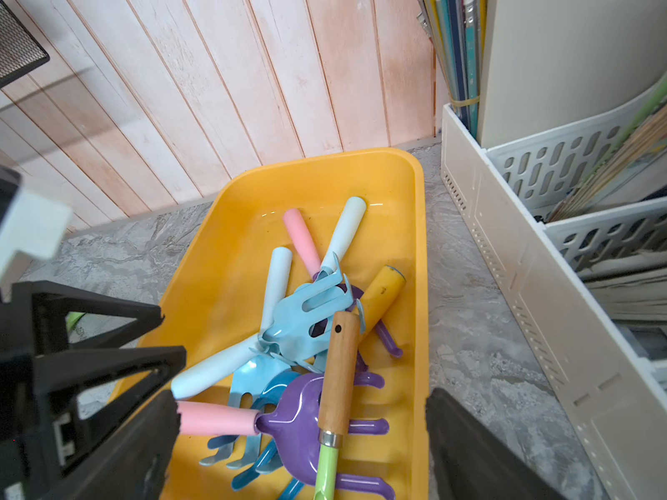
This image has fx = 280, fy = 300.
Does the wooden handle at column 340, row 365 lie on the left-hand or right-hand side of the gripper?
right
how much further forward from the jaw tips to the wooden handle at column 340, row 365
approx. 0.090 meters
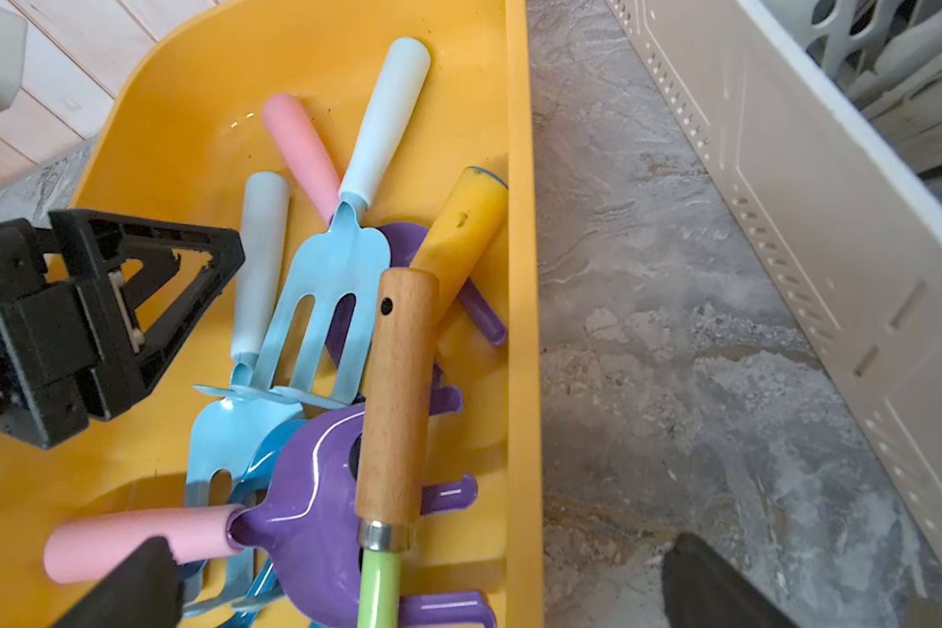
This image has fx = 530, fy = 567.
Does the handle at column 405, row 69 lie on the left-hand or right-hand side of the gripper?
left
how much further forward from the jaw tips to the handle at column 405, row 69
approx. 0.240 meters
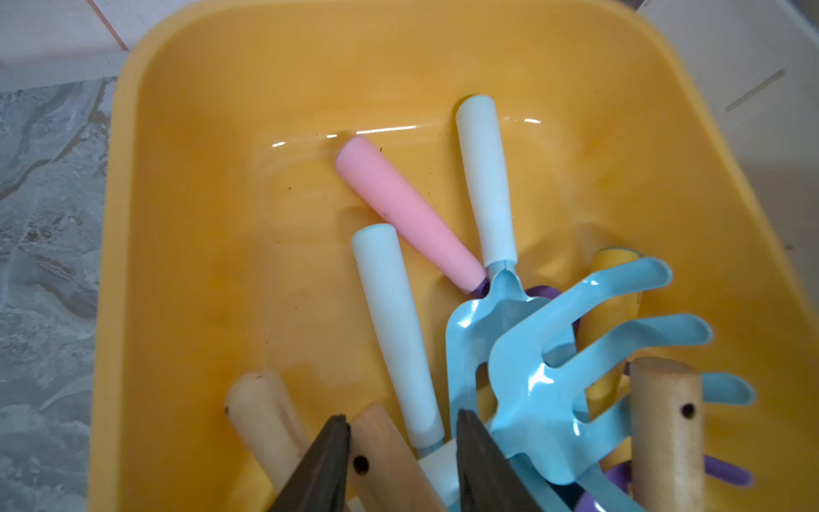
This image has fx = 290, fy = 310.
Does the round-ended wooden handle at column 666, row 385 lie on the left-hand or right-hand side of the gripper?
right
how much further forward from the jaw tips to the pink handle at column 365, row 169
approx. 0.078 meters
